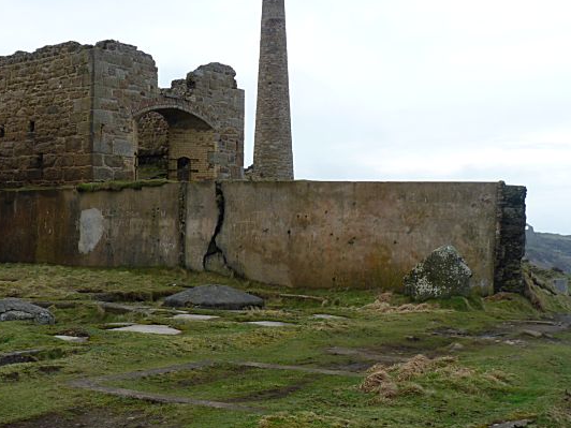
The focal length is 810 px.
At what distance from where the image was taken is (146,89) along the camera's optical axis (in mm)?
18655

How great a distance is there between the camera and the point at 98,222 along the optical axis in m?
15.5

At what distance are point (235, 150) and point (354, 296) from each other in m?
9.61

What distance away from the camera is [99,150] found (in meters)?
17.7

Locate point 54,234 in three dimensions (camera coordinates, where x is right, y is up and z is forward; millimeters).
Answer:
(-4692, -414, 16158)

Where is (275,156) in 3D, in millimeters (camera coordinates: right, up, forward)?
(-433, 2423, 33739)

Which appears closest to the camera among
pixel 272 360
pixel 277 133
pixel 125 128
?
pixel 272 360

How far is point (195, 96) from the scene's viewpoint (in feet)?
65.2

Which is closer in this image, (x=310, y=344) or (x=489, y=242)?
(x=310, y=344)

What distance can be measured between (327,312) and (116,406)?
5.96 metres

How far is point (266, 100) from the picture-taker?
33.9 metres

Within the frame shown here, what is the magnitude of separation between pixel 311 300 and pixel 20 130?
10417mm

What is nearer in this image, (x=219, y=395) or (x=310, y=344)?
(x=219, y=395)

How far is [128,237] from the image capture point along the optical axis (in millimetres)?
15065

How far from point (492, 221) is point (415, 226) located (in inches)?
43.8

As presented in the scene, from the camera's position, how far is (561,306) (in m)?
13.9

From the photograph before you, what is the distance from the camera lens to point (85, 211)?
51.5 feet

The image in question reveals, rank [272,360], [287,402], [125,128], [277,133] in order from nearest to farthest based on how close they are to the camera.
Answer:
[287,402], [272,360], [125,128], [277,133]

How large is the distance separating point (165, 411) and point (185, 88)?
15617 mm

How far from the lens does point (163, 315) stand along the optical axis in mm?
9246

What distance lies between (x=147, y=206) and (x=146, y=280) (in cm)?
211

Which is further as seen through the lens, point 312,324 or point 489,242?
point 489,242

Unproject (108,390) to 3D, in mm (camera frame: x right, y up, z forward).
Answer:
(-1151, -1155, 5211)
